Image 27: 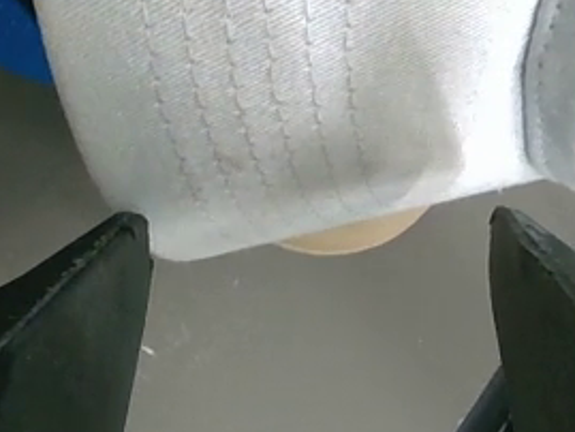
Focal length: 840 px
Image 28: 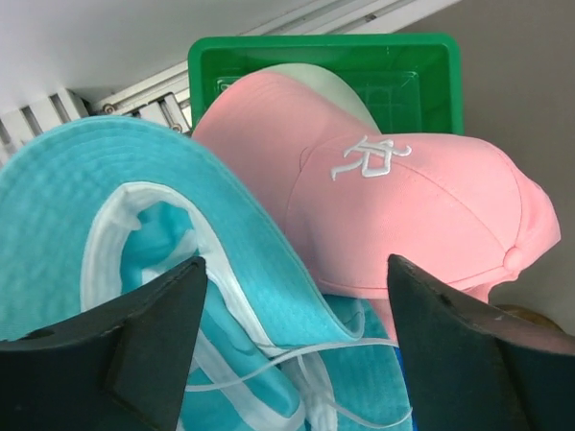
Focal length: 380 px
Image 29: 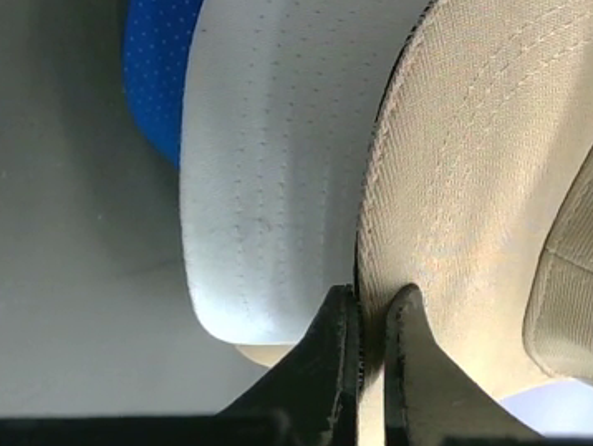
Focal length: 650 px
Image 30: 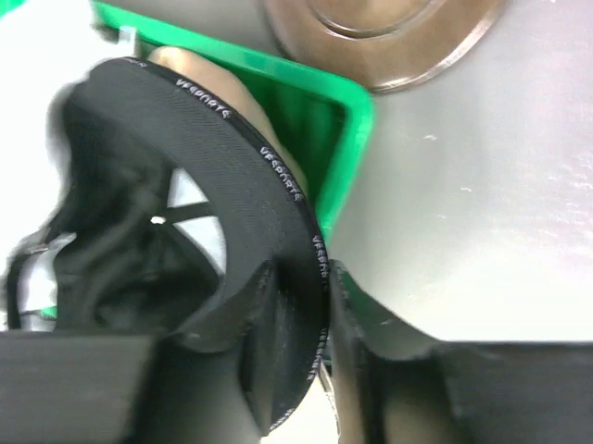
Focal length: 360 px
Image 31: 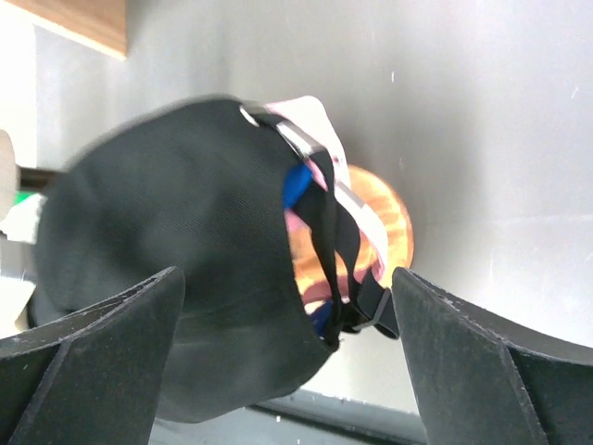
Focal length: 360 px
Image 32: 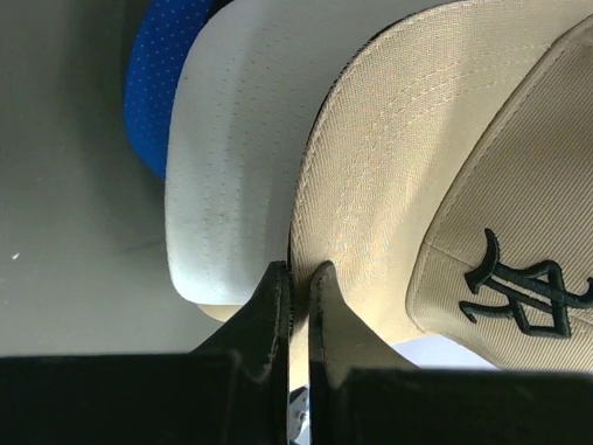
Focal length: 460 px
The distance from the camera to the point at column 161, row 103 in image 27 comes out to 14.0 cm.
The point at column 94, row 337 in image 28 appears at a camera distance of 7.1 cm.
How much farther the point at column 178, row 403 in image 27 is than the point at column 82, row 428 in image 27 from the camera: 15.8 cm.
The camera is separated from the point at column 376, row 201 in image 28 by 22.1 cm.
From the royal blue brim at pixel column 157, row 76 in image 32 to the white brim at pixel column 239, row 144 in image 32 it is 5.7 cm.
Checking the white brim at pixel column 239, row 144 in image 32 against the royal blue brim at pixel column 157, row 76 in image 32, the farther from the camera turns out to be the royal blue brim.
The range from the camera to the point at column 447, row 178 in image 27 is 15.0 cm.
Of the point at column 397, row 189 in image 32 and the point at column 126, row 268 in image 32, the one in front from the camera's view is the point at column 397, row 189 in image 32.
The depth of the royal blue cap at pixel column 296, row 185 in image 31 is 16.6 cm.
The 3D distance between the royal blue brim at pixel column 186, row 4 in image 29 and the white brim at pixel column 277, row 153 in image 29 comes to 5.7 cm.
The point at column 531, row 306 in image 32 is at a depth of 16.5 cm.
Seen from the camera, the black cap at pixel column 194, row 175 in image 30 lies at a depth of 13.6 cm.
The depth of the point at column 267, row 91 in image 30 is 22.4 cm.
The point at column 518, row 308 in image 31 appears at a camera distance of 29.7 cm.
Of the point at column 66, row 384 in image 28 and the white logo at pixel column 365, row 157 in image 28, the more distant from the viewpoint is the white logo at pixel column 365, row 157 in image 28.
